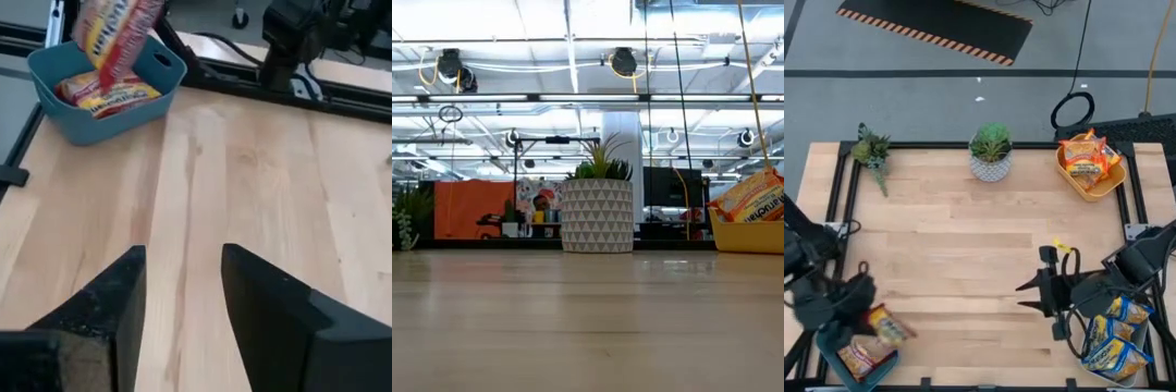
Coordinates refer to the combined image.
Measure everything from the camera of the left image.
Is the gap between the fingertips and the teal bin @ (109, 104) smaller than 0.6 m? Answer yes or no.
Yes
